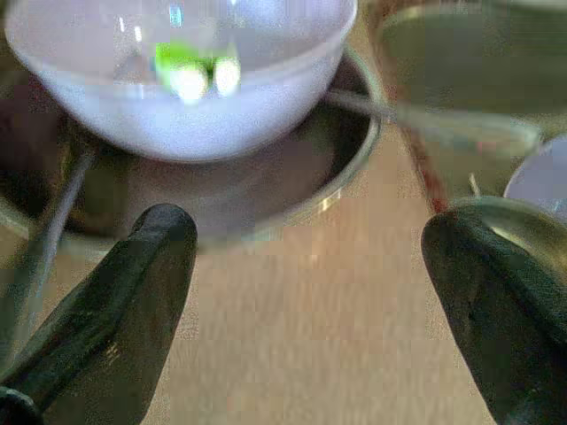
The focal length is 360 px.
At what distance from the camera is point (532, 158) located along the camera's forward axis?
32.7cm

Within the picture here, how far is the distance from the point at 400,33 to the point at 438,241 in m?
0.278

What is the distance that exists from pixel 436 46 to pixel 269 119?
27.8 cm

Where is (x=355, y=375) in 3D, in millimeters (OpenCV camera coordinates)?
(25, 59, 128)

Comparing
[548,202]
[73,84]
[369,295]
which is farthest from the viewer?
[548,202]

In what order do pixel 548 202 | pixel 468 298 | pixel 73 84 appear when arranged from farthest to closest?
pixel 548 202
pixel 73 84
pixel 468 298

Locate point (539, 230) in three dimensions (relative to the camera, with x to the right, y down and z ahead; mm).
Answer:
(218, 15, 305)

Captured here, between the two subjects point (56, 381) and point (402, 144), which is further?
point (402, 144)

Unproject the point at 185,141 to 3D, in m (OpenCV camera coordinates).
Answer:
(-0.039, -0.028, 0.137)

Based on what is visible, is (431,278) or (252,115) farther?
(252,115)

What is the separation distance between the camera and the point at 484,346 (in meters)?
0.072

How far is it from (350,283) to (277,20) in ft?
0.475

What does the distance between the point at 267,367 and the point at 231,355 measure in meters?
0.014

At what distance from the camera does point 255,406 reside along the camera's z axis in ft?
0.399

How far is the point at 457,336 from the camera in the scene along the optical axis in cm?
8.2

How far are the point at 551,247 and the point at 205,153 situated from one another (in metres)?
0.306

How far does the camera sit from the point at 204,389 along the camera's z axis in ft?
0.410

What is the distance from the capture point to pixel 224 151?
0.490 feet

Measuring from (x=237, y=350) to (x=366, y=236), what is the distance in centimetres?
7.4

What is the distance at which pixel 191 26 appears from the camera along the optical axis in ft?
0.635

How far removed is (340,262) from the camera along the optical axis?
0.154 meters

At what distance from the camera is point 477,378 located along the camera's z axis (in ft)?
0.243

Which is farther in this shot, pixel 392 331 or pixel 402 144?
pixel 402 144
